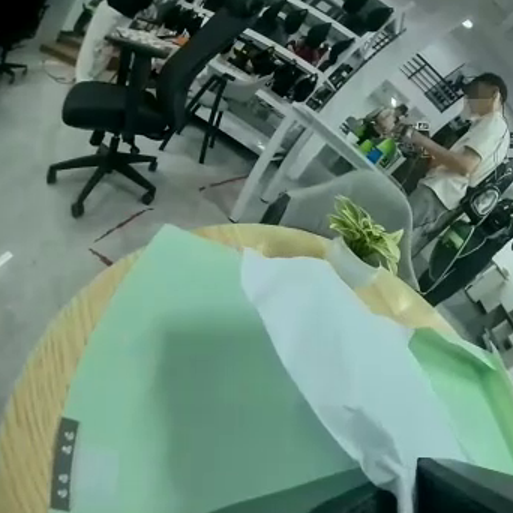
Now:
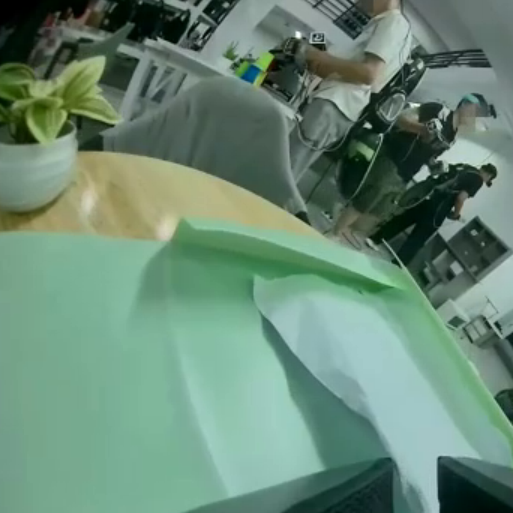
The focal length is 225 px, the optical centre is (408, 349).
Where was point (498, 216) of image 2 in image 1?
out of view
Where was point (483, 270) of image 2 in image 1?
out of view
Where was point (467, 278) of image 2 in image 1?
out of view
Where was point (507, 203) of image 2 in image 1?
out of view
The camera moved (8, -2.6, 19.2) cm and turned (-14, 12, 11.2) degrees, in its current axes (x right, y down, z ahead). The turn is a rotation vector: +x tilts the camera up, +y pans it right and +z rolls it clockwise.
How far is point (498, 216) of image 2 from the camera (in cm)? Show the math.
Same point in image 1: out of view, so can't triangulate
Depth ≈ 287.6 cm
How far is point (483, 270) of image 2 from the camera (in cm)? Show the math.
Same point in image 1: out of view, so can't triangulate
Depth ≈ 287.6 cm
